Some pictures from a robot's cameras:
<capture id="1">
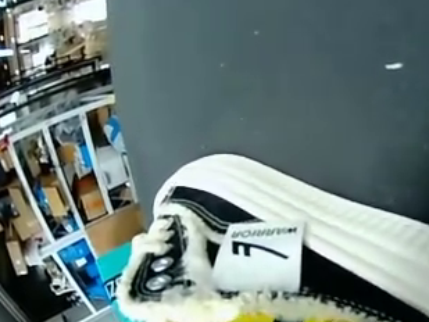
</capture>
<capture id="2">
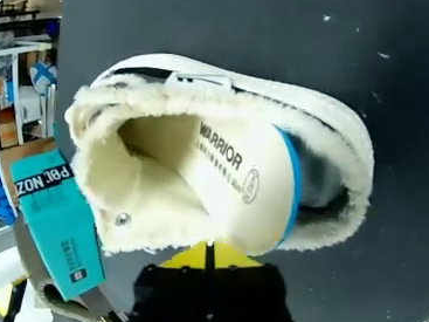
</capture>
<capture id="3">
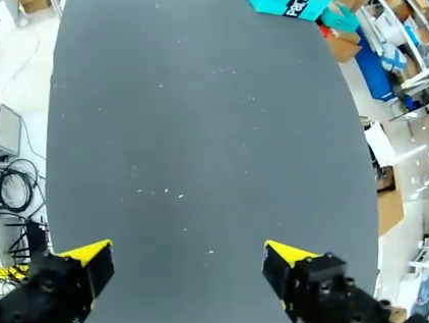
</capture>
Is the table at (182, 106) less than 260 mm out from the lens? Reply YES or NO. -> NO
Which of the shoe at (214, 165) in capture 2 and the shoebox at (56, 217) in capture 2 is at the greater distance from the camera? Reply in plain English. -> the shoebox
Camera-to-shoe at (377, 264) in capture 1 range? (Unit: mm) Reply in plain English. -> Roughly 83 mm.
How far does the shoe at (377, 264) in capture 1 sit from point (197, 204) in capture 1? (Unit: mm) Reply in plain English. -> About 109 mm, straight-line.
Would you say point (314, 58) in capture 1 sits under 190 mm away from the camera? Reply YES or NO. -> YES
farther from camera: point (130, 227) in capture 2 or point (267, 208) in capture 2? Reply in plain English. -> It's point (130, 227) in capture 2.
